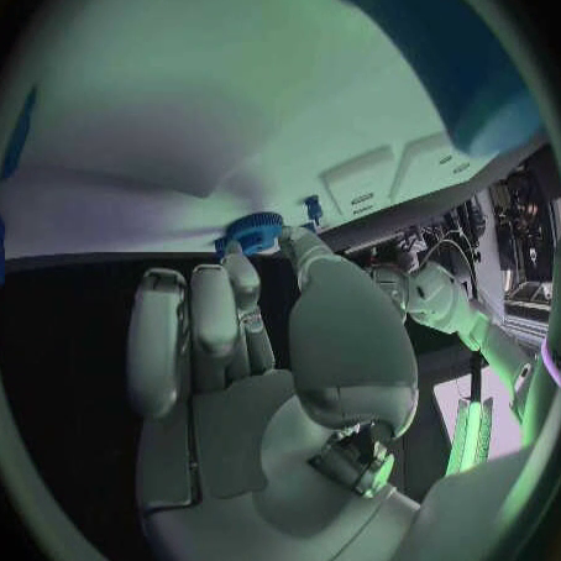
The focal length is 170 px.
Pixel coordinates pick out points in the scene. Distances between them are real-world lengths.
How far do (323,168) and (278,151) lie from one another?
0.04m

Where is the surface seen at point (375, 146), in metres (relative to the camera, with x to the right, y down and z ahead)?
(0.061, -0.068, 0.083)

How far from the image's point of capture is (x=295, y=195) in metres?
0.13

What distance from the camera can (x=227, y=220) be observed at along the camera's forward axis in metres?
0.14

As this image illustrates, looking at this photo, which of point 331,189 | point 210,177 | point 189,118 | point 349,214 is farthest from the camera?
point 349,214

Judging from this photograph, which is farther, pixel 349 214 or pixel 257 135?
pixel 349 214

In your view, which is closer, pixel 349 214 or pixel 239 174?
pixel 239 174

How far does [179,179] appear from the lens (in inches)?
2.61

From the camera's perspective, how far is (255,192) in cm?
11.0

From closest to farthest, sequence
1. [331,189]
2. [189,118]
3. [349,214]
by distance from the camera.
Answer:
[189,118], [331,189], [349,214]

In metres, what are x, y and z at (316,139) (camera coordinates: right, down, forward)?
(0.019, -0.058, 0.071)

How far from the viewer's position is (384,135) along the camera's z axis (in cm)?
7.3

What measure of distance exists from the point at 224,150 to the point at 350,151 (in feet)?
0.24

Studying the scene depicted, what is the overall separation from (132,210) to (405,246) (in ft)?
5.55

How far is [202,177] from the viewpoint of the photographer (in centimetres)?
7.1

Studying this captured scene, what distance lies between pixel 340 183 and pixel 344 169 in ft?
0.03

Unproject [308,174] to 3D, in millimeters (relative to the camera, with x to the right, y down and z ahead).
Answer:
(19, -59, 105)

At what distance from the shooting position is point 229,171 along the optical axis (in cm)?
7.6

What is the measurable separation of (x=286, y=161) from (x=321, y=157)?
23 millimetres

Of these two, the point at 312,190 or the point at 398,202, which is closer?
the point at 312,190

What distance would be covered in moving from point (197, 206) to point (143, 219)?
0.04 metres

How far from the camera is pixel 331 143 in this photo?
0.254 ft

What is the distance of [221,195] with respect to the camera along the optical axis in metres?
0.10
